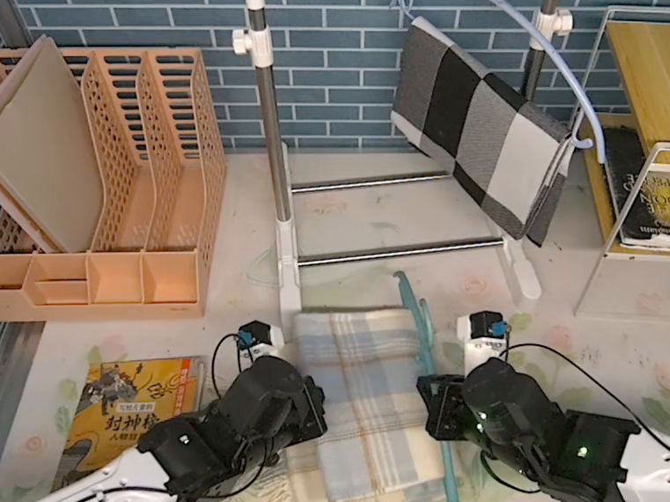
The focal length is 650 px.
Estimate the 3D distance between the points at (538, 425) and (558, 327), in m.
0.42
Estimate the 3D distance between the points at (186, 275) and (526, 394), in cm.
59.3
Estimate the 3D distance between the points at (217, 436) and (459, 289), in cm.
52.3
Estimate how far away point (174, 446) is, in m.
0.60
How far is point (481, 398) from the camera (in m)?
0.62
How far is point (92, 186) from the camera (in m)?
1.04
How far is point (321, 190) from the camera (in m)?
1.16
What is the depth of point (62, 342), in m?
0.98
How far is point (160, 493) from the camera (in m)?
0.55
